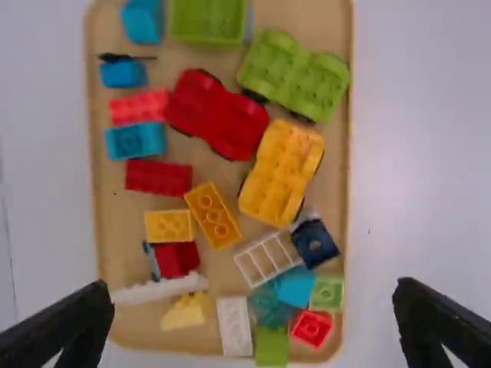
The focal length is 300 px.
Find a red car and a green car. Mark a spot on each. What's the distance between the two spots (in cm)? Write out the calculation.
Red car: at (213, 114), depth ≈ 28.4 cm
Green car: at (308, 82), depth ≈ 27.1 cm
Difference across the image ≈ 9.1 cm
Depth difference = 28.4 − 27.1 = 1.3 cm
Distance = √(difference across the image² + depth difference²) = √(9.1² + 1.3²) = 9.2 cm
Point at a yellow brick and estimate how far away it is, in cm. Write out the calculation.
Pixel: (217, 222)
Edge pixels: (196, 187), (230, 244)
Size in pixels = √((230 − 196)² + (244 − 187)²) = 66 px
Actual size ≈ 6.6 cm
Depth = focal length × actual size / size in pixels = 300 × 6.6 / 66 = 30.0 cm
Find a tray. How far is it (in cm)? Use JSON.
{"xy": [319, 23], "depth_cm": 28.5}
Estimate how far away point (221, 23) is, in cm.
26.9
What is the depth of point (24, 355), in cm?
6.0
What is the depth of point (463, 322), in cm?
6.5
